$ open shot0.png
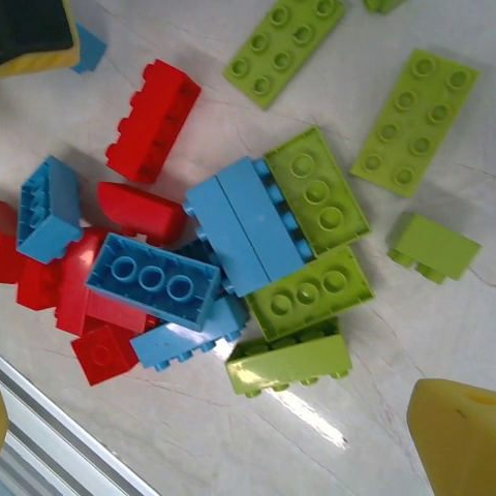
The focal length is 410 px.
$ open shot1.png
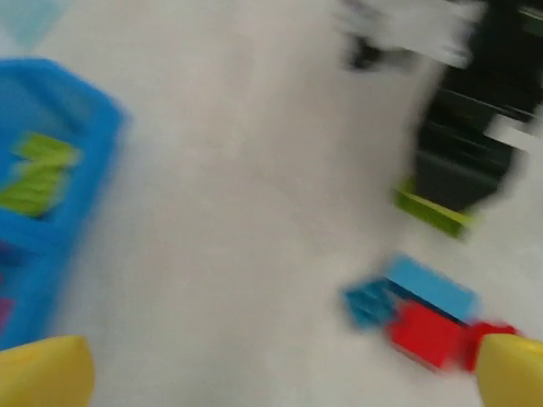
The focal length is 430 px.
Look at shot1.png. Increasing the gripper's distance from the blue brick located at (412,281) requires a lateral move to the left.
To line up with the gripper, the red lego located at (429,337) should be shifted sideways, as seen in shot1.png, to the left.
